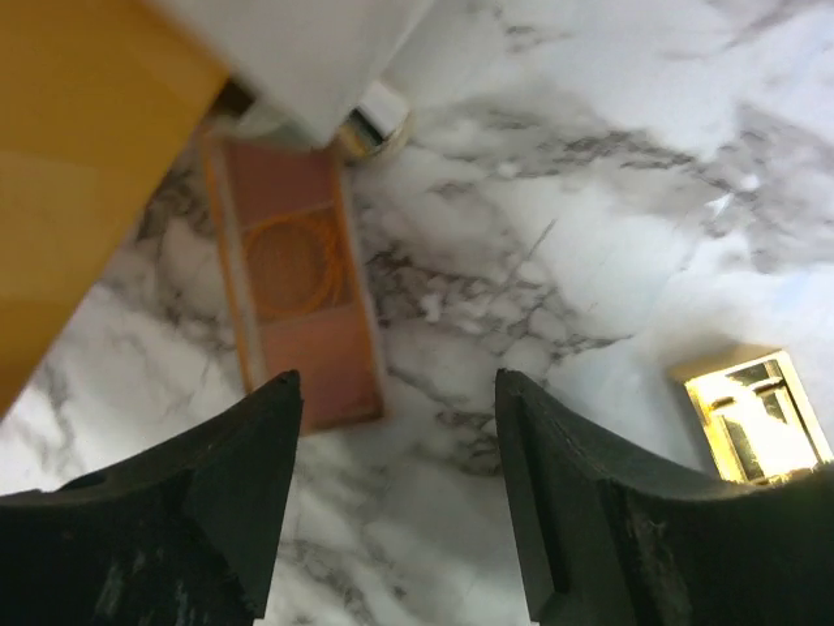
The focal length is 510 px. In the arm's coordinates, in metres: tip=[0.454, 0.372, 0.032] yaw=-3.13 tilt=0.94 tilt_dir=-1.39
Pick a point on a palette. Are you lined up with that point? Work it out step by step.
Palette: pixel (300, 303)
Going straight down, the gripper lands at: (411, 380)
Gap right in the picture: about -0.038 m
Gap up in the picture: about 0.025 m
Picture right, in the arm's axes = (cos(yaw), sin(yaw)) = (cos(-3.13), sin(-3.13)) = (-1.000, -0.012)
Picture up, in the arm's axes = (-sin(yaw), cos(yaw)) = (0.012, -1.000)
Move = gap right * picture right + gap up * picture up = -0.038 * (-1.000, -0.012) + 0.025 * (0.012, -1.000) = (0.038, -0.025) m
Target = tip + move = (0.454, 0.372) + (0.038, -0.025) = (0.492, 0.347) m
Distance to move = sqrt(0.038^2 + (-0.025)^2) = 0.045 m
Lined up (within 0.02 m)? 0.045 >= 0.02, so no
